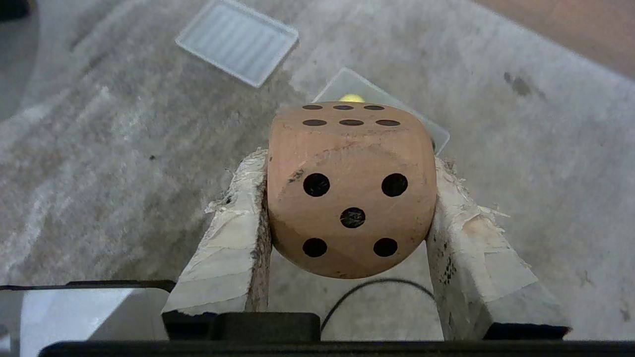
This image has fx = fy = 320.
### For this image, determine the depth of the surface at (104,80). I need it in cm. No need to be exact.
It's roughly 82 cm from the lens.

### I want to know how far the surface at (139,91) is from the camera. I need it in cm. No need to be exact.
It's roughly 80 cm from the lens.

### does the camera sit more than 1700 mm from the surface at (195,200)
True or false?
False

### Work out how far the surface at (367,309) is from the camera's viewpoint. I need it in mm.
621 mm from the camera.

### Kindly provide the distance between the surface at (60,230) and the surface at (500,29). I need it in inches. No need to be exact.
Around 45 in, point to point.

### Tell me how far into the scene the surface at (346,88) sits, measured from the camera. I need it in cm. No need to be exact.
72 cm from the camera.

